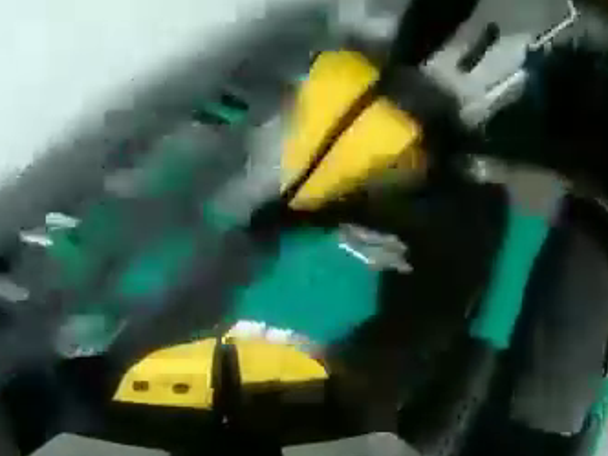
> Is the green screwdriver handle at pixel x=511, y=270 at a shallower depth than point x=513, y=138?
yes
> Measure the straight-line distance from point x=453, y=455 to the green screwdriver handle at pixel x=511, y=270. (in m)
0.076 meters
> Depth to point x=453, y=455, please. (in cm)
10.1 centimeters
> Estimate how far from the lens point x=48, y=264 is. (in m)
0.204 meters
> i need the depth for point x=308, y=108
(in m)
0.155 meters
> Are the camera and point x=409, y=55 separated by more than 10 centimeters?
yes
